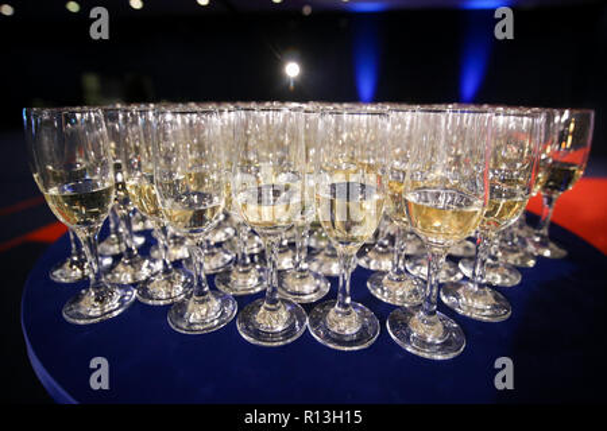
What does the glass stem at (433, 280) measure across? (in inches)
I'd put it at 0.3 inches.
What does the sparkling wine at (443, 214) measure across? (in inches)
I'd put it at 2.2 inches.
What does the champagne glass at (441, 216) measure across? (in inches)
I'd put it at 2.2 inches.
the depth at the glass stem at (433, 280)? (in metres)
0.313 metres or so.
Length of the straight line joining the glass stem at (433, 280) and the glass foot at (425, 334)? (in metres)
~0.043 metres
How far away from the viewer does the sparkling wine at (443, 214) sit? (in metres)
Roughly 0.285 metres from the viewpoint.
